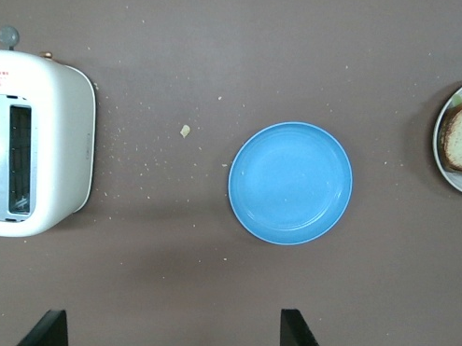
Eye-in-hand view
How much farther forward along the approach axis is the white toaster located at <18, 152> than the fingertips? About 29.2 cm.
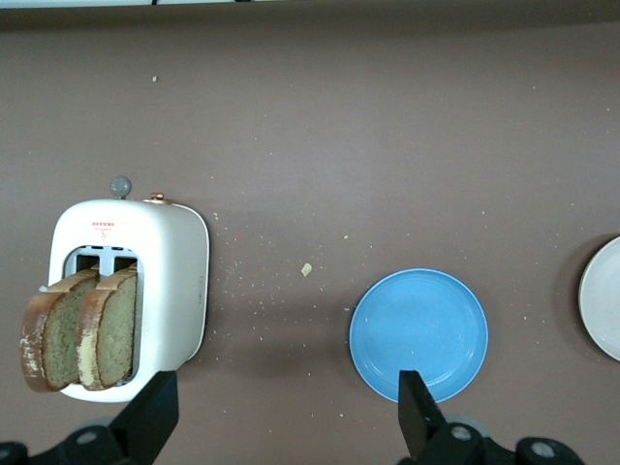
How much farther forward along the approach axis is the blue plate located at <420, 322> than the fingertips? About 37.9 cm.
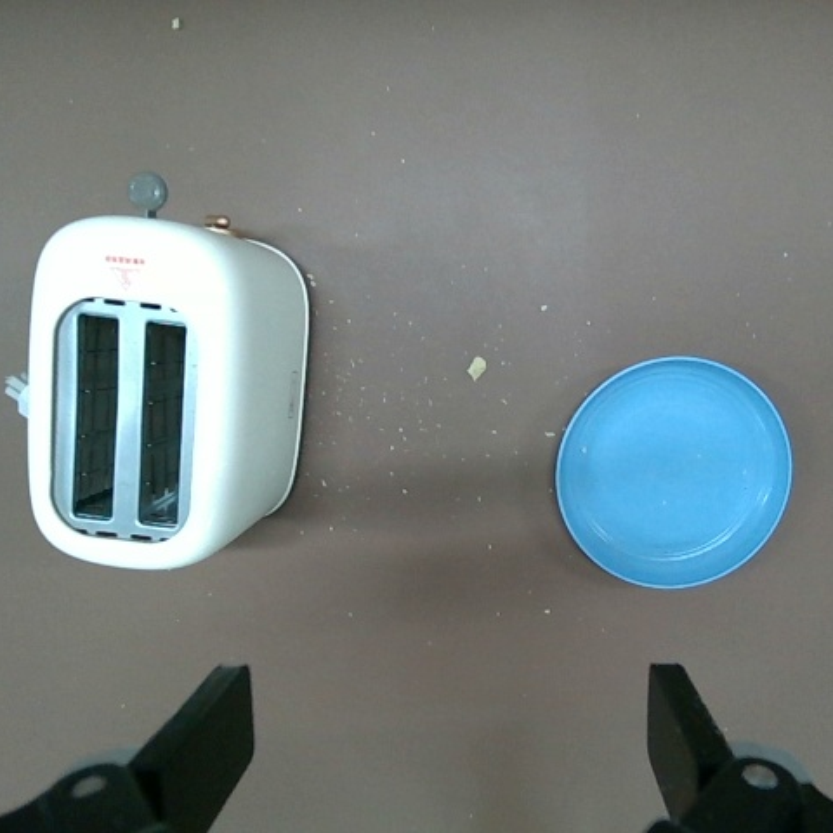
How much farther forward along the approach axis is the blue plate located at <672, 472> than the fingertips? About 41.4 cm.
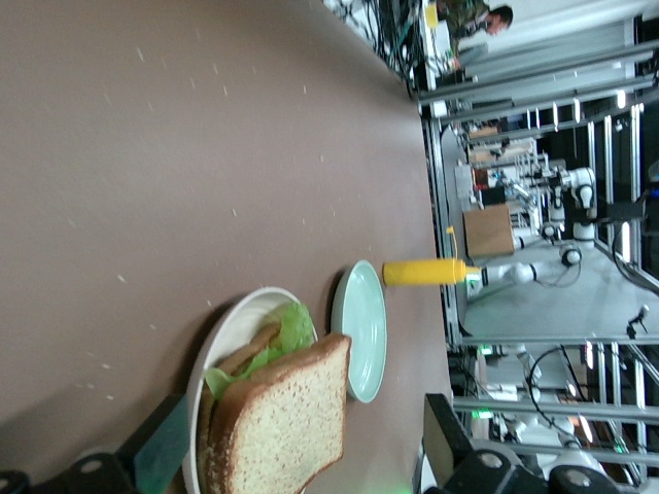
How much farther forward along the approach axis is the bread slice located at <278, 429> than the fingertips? About 10.5 cm.
